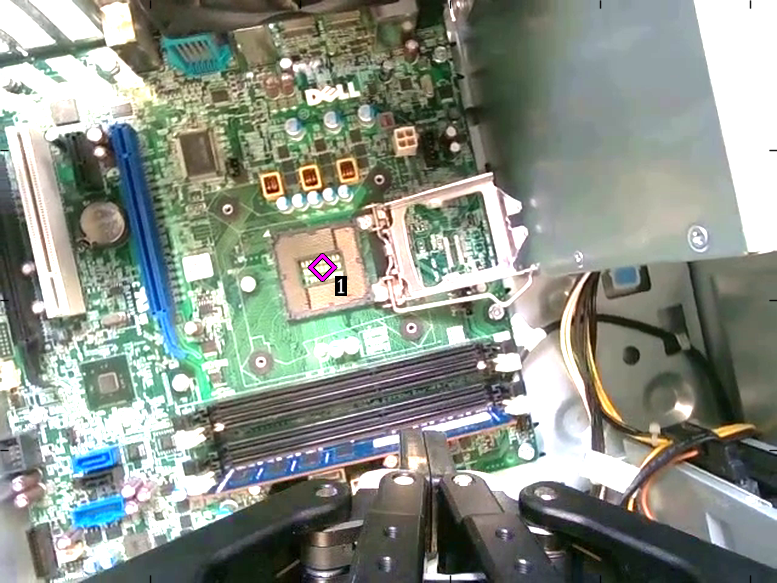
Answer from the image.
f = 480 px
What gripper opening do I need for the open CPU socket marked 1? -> About 4.0 cm
